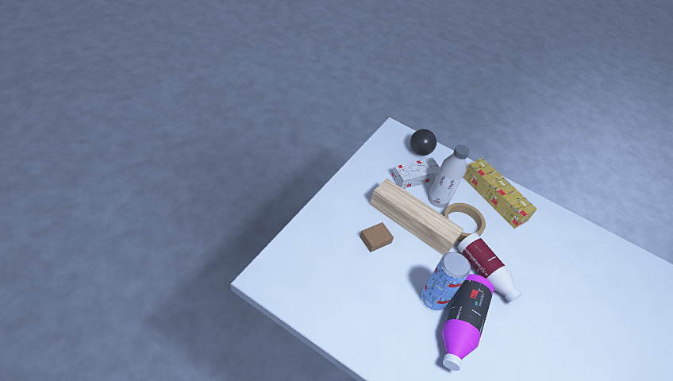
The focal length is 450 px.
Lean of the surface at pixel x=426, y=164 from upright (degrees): 90
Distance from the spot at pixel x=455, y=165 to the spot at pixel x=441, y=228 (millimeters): 135
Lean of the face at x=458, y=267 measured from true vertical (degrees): 90
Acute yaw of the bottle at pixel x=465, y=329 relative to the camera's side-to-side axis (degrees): 64
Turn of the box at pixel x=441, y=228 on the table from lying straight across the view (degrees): 39
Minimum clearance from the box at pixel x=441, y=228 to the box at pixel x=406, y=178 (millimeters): 36
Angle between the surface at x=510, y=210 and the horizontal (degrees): 89
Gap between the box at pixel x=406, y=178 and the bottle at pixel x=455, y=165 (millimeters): 25
